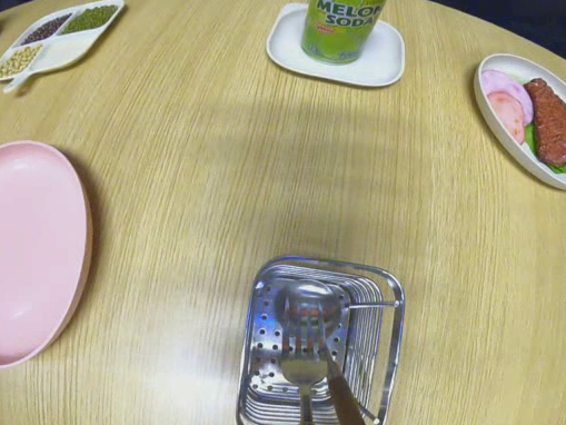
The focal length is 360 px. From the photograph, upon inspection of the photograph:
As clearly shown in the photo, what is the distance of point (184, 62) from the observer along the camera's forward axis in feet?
1.105

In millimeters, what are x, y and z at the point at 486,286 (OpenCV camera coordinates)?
(179, 67, 279)

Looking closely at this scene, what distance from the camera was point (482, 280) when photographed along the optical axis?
28.1cm

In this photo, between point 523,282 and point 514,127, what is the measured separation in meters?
0.184

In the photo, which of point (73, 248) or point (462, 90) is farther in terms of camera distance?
point (462, 90)

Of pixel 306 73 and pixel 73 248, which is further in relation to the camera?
pixel 306 73

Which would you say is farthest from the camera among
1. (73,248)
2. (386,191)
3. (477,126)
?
(477,126)

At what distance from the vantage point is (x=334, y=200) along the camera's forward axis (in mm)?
295

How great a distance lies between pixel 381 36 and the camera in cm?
35.9

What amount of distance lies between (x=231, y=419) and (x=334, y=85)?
350mm

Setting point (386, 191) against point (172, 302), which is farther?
point (386, 191)

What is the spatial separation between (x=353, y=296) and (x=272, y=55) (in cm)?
27.3

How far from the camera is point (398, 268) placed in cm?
27.8

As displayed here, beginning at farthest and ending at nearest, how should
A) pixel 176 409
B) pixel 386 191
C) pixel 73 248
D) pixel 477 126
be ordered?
1. pixel 477 126
2. pixel 386 191
3. pixel 73 248
4. pixel 176 409

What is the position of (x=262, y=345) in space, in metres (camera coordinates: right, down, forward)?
(-0.015, 0.104, 0.236)

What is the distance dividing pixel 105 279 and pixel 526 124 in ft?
1.457

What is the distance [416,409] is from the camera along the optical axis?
0.772 feet

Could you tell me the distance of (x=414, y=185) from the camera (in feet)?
1.009

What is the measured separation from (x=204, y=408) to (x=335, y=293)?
0.464 ft

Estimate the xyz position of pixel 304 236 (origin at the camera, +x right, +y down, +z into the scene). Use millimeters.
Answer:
(16, 21, 283)

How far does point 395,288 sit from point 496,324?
109 millimetres

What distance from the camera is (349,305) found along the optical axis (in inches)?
9.67

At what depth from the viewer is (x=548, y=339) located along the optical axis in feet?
0.873
